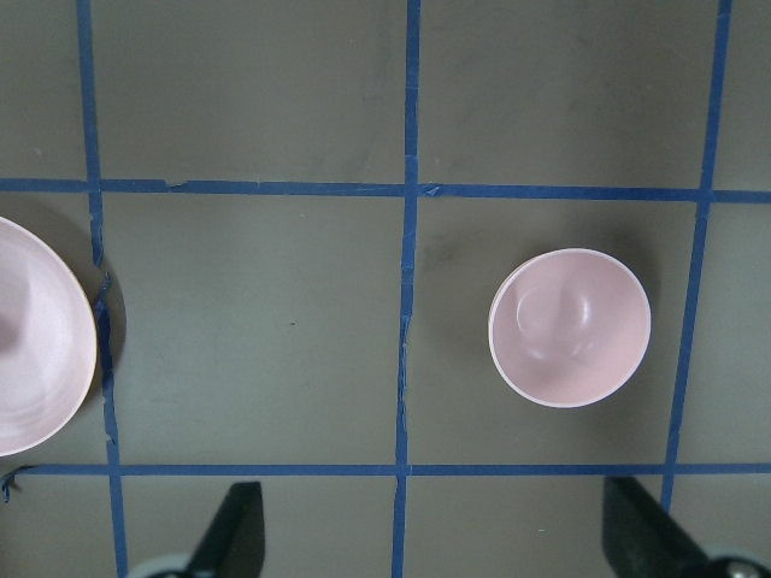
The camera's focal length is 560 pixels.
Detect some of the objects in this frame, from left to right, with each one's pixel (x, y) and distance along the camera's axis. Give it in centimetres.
- pink plate: [48, 337]; 43.5 cm
- pink bowl: [569, 326]; 45.0 cm

